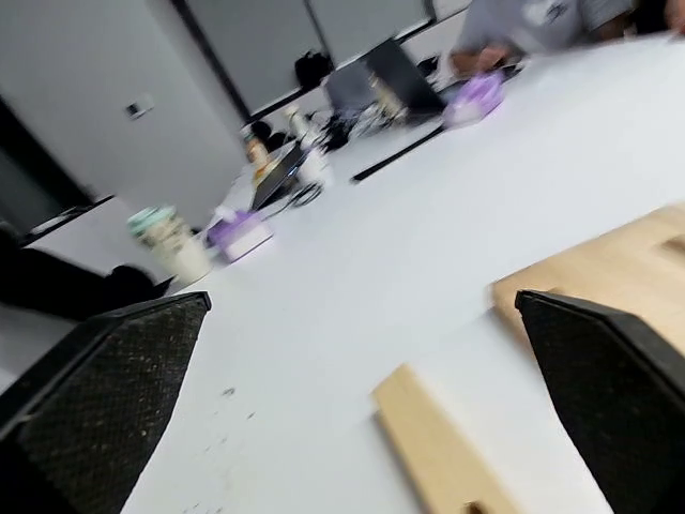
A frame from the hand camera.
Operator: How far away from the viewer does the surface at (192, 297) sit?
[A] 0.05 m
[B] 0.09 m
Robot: [B] 0.09 m
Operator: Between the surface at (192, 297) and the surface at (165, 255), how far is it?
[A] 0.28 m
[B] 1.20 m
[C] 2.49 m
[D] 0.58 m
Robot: [D] 0.58 m
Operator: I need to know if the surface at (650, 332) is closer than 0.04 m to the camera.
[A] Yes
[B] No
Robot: [B] No
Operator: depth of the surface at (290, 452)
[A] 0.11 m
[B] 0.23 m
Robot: [B] 0.23 m
